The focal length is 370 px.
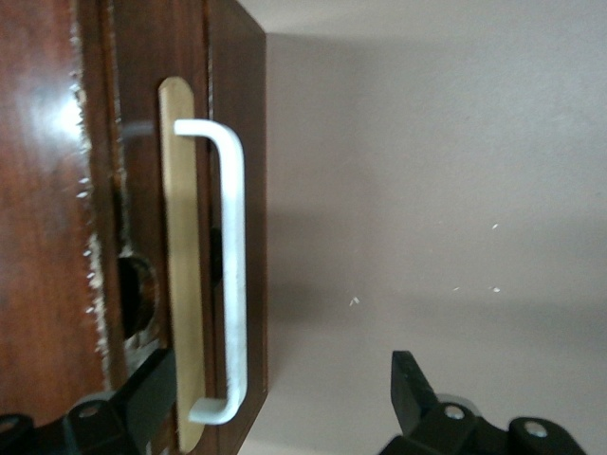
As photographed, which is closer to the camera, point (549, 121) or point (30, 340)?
point (30, 340)

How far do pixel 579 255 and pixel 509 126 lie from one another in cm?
11.8

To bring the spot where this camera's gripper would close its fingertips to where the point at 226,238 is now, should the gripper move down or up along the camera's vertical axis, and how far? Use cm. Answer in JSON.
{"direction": "up", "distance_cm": 5.9}

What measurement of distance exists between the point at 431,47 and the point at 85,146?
0.265 metres

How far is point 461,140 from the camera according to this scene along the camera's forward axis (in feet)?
0.975

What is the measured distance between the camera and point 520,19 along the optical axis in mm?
274

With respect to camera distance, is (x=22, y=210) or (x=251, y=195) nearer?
(x=22, y=210)

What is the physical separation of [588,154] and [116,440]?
13.50 inches

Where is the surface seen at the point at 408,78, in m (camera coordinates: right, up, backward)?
(0.083, 0.125, -0.298)

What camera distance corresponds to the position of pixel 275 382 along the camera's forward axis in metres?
0.372

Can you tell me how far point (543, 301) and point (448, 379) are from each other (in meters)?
0.107

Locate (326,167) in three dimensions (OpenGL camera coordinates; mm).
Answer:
(18, 57, -324)

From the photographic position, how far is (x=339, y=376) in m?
0.356

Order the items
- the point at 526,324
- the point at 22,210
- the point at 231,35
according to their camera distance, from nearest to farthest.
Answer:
the point at 22,210, the point at 231,35, the point at 526,324

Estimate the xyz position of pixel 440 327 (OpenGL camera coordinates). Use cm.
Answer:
(11.9, -8.6, -32.6)

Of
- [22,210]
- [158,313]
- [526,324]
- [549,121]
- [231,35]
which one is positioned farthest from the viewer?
[526,324]

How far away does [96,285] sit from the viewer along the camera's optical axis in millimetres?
143

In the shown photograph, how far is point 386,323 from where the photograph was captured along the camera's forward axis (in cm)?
33.7

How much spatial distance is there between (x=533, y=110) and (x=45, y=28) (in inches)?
12.19

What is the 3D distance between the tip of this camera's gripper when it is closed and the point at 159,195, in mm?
101

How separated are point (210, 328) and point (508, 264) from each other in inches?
9.60

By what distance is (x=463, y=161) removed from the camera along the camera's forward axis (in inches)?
11.80

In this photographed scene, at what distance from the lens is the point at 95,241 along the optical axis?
141 mm

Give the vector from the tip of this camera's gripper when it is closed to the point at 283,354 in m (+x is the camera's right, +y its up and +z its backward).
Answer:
(-0.013, -0.059, -0.201)

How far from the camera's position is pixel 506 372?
321 mm

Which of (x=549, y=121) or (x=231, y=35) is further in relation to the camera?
(x=549, y=121)

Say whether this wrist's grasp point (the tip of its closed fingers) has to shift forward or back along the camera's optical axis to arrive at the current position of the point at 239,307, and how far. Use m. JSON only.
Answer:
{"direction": "forward", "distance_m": 0.031}
